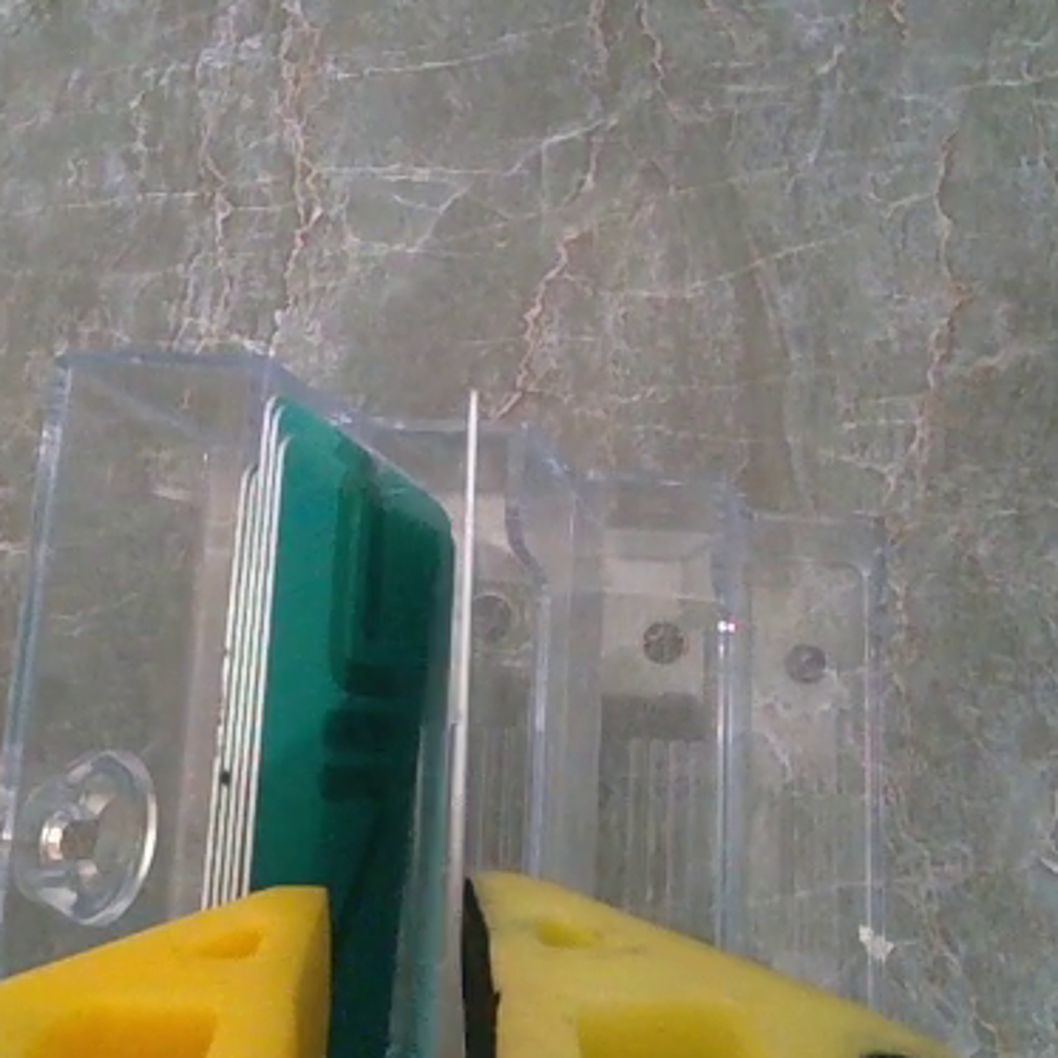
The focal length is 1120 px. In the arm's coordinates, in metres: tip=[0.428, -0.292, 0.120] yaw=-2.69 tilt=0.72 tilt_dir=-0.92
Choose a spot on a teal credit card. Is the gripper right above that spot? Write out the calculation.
Teal credit card: at (361, 665)
Going straight down, the gripper lands at: (439, 905)
Error right in the image ≈ -0.006 m
Error up in the image ≈ 0.026 m
Image right, in the arm's axes = (cos(yaw), sin(yaw)) = (cos(-2.69), sin(-2.69)) = (-0.900, -0.436)
Image up, in the arm's axes = (-sin(yaw), cos(yaw)) = (0.436, -0.900)
Move = error right × image right + error up × image up = -0.006 × (-0.900, -0.436) + 0.026 × (0.436, -0.900) = (0.017, -0.021) m
Target = tip + move = (0.428, -0.292) + (0.017, -0.021) = (0.445, -0.313) m
Distance to move = √(0.017² + (-0.021)²) = 0.027 m
Lined up (within 0.02 m)? 0.027 ≥ 0.02, so no
